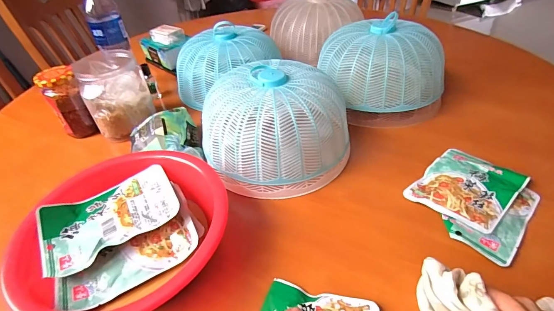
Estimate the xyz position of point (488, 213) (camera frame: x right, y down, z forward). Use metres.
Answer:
(0.263, 0.072, 0.396)

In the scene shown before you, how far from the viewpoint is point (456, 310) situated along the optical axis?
0.277 m

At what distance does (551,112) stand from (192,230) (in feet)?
1.887

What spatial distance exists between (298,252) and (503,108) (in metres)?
0.435

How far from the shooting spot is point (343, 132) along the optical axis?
0.474 meters

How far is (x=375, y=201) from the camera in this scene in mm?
439

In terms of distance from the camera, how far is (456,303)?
0.926 feet

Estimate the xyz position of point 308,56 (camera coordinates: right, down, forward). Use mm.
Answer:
(72, -229, 733)

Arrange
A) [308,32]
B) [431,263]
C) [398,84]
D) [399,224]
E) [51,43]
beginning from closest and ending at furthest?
1. [431,263]
2. [399,224]
3. [398,84]
4. [308,32]
5. [51,43]

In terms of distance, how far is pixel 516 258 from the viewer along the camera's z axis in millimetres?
367

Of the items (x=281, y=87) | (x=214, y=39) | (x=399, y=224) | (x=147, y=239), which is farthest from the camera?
(x=214, y=39)

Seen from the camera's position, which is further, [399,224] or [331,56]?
[331,56]

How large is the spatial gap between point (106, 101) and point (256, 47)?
0.297m

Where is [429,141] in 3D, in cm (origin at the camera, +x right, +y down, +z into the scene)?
(26.1, -2.4, 54.3)

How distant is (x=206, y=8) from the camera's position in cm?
248.0

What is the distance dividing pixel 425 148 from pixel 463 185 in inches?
4.64

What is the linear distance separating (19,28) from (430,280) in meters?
1.273

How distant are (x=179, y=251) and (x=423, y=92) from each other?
0.457m

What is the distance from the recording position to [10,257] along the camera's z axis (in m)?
0.331

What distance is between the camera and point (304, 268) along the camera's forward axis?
38.3cm

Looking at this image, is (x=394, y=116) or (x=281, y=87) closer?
(x=281, y=87)

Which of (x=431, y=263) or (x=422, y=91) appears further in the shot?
(x=422, y=91)

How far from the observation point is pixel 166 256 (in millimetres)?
352
